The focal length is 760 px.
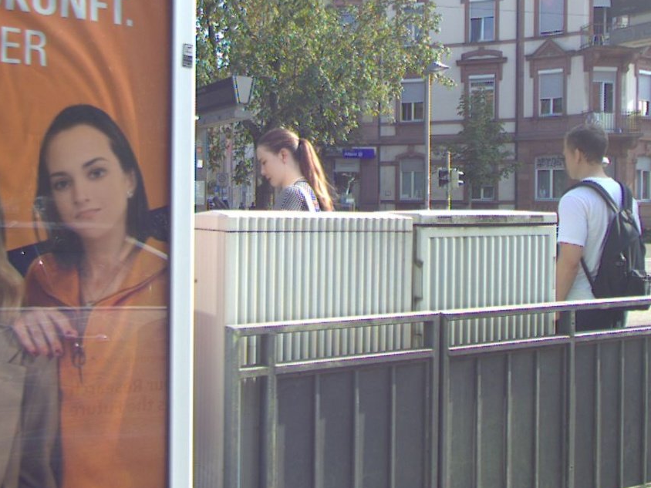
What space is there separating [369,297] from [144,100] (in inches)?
43.1

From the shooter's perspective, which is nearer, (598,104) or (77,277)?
(77,277)

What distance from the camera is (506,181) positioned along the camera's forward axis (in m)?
36.4

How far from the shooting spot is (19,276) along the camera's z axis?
197cm

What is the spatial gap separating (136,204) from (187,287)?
1.43ft

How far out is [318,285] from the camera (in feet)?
8.77

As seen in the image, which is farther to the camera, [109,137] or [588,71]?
[588,71]

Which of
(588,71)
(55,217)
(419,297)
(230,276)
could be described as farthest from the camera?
(588,71)

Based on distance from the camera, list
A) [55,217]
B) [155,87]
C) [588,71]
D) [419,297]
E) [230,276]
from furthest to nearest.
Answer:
[588,71], [419,297], [230,276], [155,87], [55,217]

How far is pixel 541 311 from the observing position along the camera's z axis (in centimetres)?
319

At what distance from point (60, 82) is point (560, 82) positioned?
35.3 meters

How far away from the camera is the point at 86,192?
2.06m

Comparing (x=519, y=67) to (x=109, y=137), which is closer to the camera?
(x=109, y=137)

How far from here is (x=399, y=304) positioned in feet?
9.48

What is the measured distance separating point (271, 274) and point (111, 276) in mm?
617

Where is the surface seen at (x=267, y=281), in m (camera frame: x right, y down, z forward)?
(-0.20, 0.12, 2.55)

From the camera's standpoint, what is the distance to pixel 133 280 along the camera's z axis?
216cm

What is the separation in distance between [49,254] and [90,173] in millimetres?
245

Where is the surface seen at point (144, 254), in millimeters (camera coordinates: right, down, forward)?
(-525, 29, 2168)

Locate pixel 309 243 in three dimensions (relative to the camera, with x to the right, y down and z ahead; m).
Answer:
(-0.06, 0.00, 2.62)

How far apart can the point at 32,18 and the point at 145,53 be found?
1.09 feet

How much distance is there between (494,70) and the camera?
1426 inches

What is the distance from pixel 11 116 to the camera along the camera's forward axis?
1944mm
